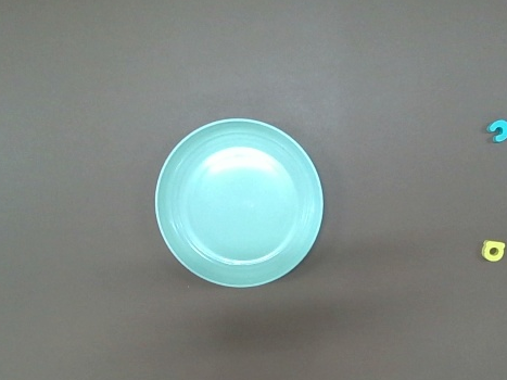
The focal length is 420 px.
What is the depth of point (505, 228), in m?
0.523
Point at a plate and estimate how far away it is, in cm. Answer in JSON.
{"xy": [238, 195], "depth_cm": 51.3}
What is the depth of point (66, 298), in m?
0.545
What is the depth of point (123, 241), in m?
0.531
